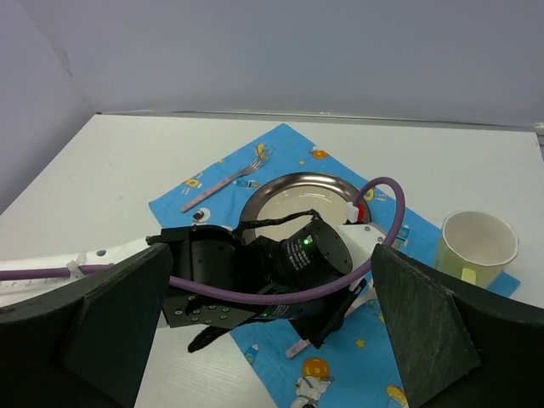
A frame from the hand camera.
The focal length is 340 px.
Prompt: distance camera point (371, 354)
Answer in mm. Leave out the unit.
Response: 439

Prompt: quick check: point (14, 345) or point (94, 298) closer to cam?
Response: point (14, 345)

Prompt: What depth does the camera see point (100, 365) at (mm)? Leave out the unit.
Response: 90

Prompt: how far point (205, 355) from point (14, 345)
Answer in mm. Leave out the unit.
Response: 462

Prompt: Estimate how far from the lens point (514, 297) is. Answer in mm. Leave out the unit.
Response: 450

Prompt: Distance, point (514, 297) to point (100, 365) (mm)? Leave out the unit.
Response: 531

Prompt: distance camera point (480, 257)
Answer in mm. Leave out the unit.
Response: 444

